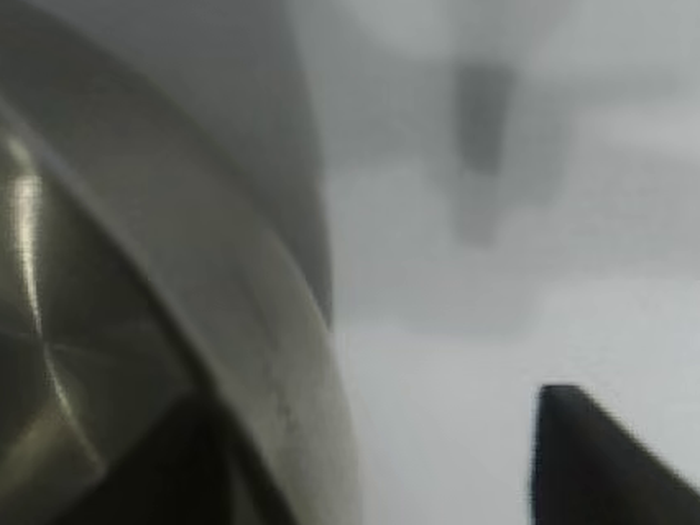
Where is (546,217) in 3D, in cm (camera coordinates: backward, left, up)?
(-13.5, -3.2, 0.7)

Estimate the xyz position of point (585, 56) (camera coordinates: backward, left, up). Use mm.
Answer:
(-126, -36, 31)

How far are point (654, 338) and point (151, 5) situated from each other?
101 millimetres

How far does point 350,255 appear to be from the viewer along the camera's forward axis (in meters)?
0.145

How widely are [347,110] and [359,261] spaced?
2.6 cm

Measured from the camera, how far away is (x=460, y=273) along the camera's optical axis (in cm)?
14.1

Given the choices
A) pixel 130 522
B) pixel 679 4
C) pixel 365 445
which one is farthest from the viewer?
pixel 365 445

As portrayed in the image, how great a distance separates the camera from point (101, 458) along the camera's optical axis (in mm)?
166

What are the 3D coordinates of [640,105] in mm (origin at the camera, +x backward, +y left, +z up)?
(-129, -45, 24)

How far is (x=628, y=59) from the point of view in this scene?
0.126 metres

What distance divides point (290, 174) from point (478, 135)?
0.033m

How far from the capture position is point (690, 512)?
84mm

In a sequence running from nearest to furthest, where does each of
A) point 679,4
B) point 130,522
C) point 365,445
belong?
point 130,522, point 679,4, point 365,445

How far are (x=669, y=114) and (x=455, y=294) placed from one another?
0.045m

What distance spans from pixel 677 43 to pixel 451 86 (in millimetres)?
34

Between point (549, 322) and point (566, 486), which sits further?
point (549, 322)

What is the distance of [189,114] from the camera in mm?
145

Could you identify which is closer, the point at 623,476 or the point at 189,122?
the point at 623,476

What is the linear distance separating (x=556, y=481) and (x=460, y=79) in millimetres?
61

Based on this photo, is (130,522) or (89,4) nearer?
(130,522)

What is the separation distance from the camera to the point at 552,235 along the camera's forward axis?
13.6cm

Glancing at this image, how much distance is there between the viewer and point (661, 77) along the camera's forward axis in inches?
4.99

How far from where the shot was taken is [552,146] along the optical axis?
0.431 ft
